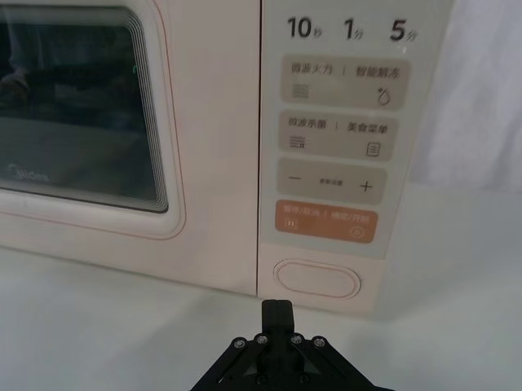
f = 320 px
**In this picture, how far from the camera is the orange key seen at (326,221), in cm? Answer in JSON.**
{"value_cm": 18.9}

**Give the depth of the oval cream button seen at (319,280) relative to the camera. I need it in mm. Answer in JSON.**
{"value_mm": 213}

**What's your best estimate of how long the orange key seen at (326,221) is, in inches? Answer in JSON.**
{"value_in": 2.3}

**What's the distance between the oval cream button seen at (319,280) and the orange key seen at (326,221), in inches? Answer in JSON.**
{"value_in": 1.9}

